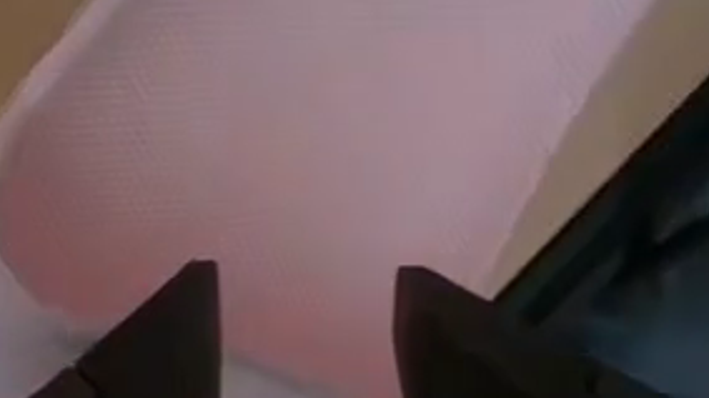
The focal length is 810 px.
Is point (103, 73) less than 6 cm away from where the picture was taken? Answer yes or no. No.
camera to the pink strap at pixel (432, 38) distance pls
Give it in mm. 164 mm.
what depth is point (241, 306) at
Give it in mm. 168 mm.
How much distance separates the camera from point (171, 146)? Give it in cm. 15.2 cm.
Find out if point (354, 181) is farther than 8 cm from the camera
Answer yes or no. Yes.
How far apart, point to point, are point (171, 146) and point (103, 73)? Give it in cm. 1.9 cm.
